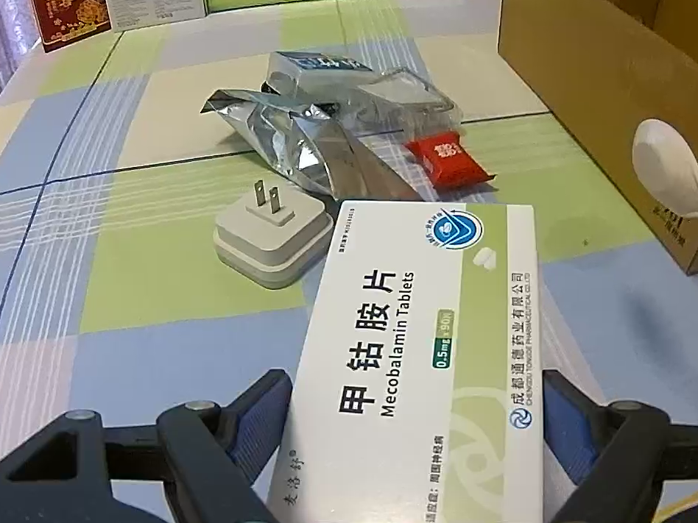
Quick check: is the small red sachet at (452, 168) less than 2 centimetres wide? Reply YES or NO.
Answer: NO
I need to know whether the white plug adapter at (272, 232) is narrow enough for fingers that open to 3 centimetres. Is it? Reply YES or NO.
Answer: NO
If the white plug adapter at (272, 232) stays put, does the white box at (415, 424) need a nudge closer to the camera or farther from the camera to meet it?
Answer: farther
